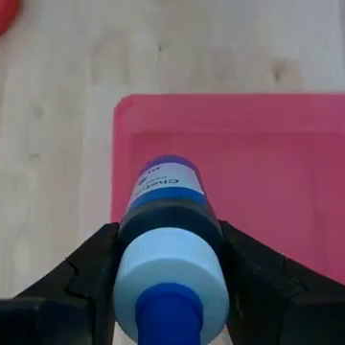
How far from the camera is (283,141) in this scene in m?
0.34

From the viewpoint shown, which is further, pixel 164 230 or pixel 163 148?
pixel 163 148

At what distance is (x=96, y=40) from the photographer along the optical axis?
13.63 inches

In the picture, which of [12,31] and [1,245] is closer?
[1,245]

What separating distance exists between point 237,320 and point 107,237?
4.1 cm

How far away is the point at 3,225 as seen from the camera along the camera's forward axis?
30.0 cm

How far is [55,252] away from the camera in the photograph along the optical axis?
0.30 metres

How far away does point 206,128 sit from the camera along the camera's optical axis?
333 millimetres

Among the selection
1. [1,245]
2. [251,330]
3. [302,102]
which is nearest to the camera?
[251,330]

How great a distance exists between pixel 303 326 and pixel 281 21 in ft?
1.23

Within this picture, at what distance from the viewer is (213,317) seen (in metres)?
0.08

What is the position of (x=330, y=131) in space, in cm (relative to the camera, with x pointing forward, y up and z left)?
(34.2, 4.3, -16.1)

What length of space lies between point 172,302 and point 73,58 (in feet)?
1.09

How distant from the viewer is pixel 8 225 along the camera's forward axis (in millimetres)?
301

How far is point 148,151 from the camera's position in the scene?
0.33 meters

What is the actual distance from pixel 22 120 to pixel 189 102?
0.18 meters

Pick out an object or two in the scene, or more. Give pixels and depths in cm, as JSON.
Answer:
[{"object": "blue food coloring bottle", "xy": [166, 222], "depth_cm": 9.2}]

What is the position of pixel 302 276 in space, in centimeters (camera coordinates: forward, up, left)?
(6.9, -2.2, -2.7)
